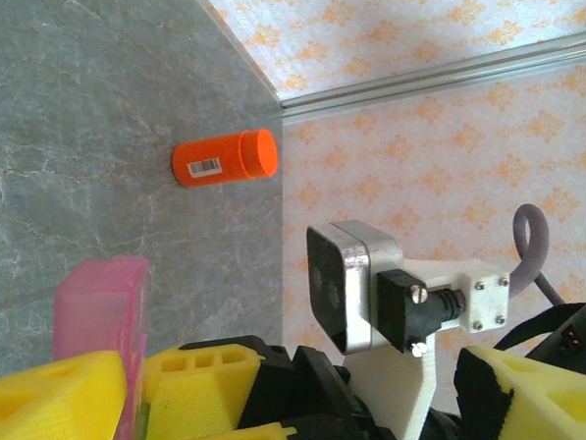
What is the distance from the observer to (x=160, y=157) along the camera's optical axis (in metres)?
0.416

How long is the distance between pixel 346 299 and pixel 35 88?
11.52 inches

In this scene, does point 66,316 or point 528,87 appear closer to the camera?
point 66,316

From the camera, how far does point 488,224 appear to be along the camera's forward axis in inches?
26.19

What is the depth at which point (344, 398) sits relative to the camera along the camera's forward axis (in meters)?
0.146

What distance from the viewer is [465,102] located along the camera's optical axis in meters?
0.725

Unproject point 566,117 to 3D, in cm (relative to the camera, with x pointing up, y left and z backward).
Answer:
(17.4, -46.5, -65.8)

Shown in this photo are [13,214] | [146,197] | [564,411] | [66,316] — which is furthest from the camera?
[146,197]

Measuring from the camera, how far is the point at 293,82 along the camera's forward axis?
0.781 m

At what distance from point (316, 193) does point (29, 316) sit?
585mm

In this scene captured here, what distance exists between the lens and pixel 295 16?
612mm

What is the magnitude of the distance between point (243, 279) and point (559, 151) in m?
0.565

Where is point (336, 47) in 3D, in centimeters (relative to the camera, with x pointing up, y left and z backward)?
(30.4, -7.6, -68.4)

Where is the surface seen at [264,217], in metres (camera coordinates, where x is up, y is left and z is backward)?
(0.004, 0.048, -0.654)

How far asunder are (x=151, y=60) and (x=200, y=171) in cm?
13.2

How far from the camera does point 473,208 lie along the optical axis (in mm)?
679

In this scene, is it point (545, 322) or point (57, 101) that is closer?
point (545, 322)

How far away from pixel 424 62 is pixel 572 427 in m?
0.764

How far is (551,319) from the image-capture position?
16.9 centimetres

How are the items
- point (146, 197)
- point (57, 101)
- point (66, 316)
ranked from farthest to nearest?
point (146, 197) → point (57, 101) → point (66, 316)

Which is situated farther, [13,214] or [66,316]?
[13,214]

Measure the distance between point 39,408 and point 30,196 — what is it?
26.4 centimetres

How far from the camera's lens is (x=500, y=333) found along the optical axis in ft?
2.031
